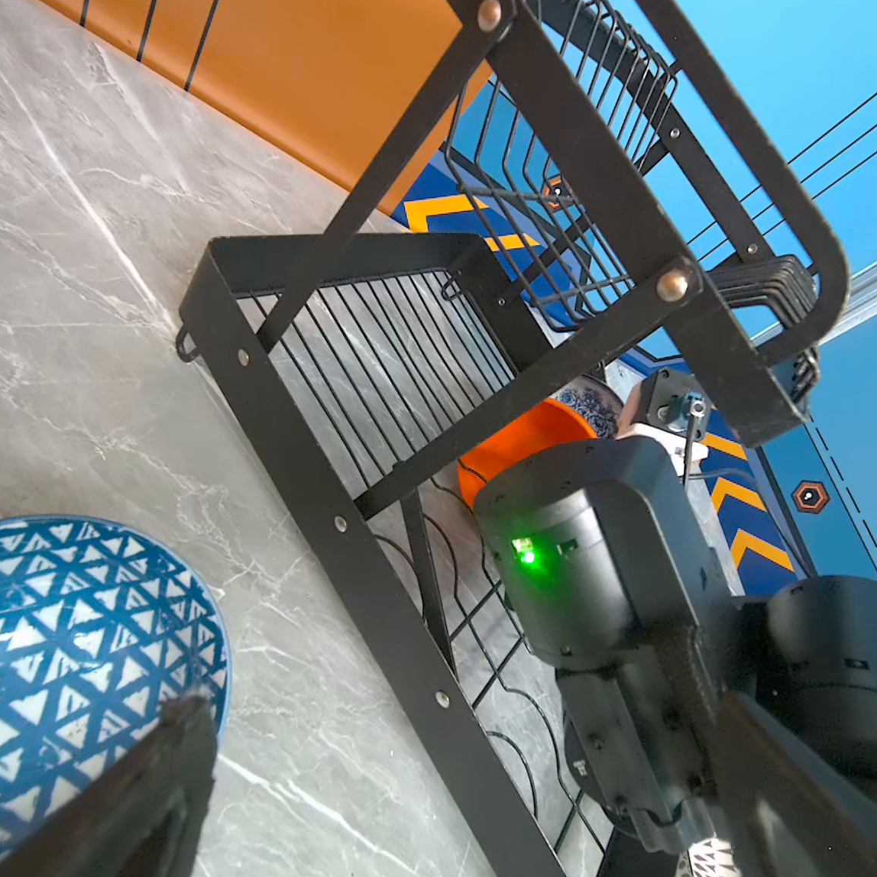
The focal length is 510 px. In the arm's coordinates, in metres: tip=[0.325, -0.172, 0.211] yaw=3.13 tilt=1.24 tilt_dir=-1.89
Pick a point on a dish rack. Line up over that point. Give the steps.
Dish rack: pixel (377, 350)
Going straight down, the gripper lands at: (147, 804)
Error right in the picture ~ 0.071 m
Error up in the picture ~ 0.289 m
Picture right, in the arm's axes = (cos(yaw), sin(yaw)) = (cos(3.13), sin(3.13)) = (-1.000, 0.012)
Picture up, in the arm's axes = (-sin(yaw), cos(yaw)) = (-0.012, -1.000)
Move = error right * picture right + error up * picture up = 0.071 * (-1.000, 0.012) + 0.289 * (-0.012, -1.000) = (-0.074, -0.288) m
New position = tip + move = (0.325, -0.172) + (-0.074, -0.288) = (0.251, -0.460) m
Length of the move = sqrt((-0.074)**2 + (-0.288)**2) = 0.297 m
Lined up already (within 0.02 m)? 0.297 >= 0.02, so no
